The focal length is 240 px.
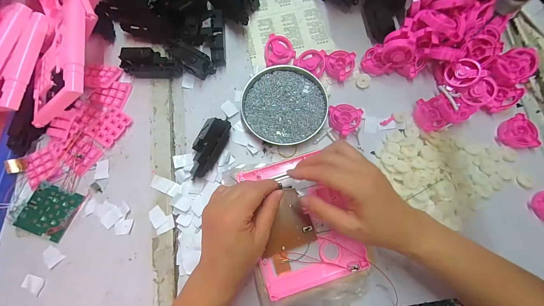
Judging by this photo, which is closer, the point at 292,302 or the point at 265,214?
the point at 265,214

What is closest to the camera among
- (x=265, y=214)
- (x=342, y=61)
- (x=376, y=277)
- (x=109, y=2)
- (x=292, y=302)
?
(x=265, y=214)

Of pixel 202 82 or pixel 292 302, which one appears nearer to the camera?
pixel 292 302

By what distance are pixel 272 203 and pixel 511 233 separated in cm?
35.0

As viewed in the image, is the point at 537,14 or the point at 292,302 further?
the point at 537,14

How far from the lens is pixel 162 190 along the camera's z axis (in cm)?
35.9

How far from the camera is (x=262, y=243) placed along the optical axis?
0.26 metres

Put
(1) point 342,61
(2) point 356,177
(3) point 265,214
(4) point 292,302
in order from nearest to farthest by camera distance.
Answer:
(2) point 356,177 < (3) point 265,214 < (4) point 292,302 < (1) point 342,61

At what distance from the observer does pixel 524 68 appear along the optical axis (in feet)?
1.23

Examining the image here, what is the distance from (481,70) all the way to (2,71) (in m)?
0.72

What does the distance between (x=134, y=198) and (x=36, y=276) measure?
0.542 feet

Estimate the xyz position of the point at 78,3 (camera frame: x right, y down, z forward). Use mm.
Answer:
(-282, -219, 349)

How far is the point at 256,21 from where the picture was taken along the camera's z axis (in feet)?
1.48

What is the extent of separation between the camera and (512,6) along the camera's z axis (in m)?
0.23

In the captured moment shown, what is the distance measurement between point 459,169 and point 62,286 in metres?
0.60

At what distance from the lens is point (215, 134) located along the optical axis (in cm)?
36.6

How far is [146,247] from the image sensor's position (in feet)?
1.12

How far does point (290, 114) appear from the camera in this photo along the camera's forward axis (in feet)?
1.27

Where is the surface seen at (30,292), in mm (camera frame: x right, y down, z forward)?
(-335, 194, 332)

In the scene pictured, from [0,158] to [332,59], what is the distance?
0.55 m

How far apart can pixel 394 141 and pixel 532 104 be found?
9.50 inches

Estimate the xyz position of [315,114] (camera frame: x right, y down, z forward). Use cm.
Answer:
(6.9, -6.0, 37.7)

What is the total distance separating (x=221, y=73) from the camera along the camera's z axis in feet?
1.40
